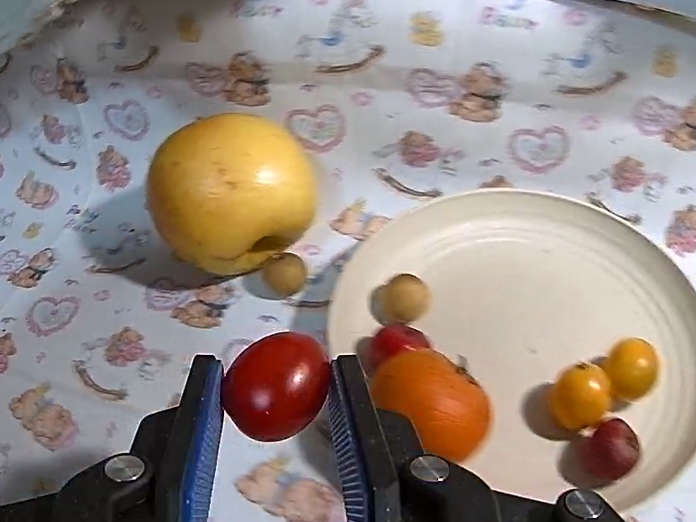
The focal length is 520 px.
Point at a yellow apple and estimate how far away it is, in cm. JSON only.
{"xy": [231, 191], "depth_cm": 23.9}
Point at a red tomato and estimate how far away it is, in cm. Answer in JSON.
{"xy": [277, 384], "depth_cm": 11.3}
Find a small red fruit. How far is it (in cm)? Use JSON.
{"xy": [609, 453], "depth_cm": 15.7}
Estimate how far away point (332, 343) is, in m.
0.219
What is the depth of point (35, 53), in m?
0.321
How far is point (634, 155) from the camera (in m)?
0.243
